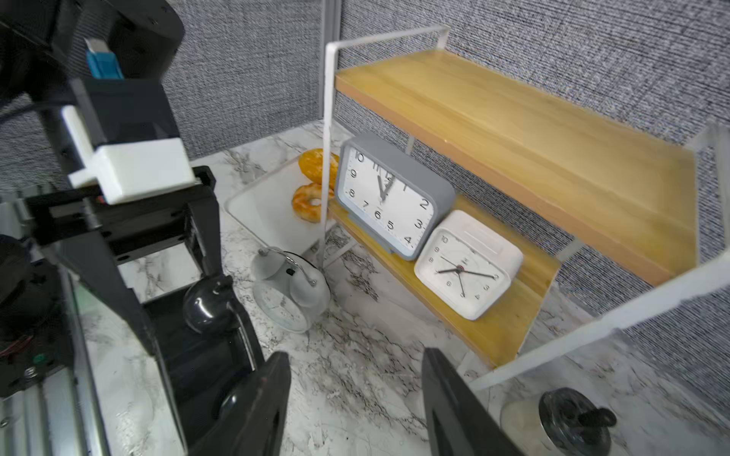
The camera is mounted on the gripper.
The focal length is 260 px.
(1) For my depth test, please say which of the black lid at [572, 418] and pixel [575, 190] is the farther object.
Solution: The black lid at [572, 418]
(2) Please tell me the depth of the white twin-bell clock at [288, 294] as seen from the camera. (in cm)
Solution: About 33.6 centimetres
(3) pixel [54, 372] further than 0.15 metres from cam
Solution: Yes
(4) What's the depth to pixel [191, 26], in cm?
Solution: About 56.5 centimetres
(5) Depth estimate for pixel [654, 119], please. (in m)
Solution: About 0.382 metres
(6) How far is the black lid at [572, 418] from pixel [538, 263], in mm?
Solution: About 170 millimetres
